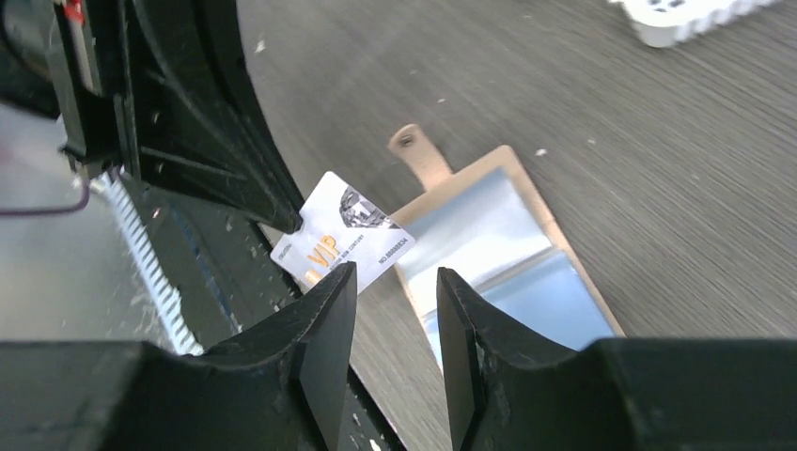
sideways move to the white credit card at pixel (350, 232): left: 2.2 cm
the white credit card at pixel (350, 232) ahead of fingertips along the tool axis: 4.4 cm
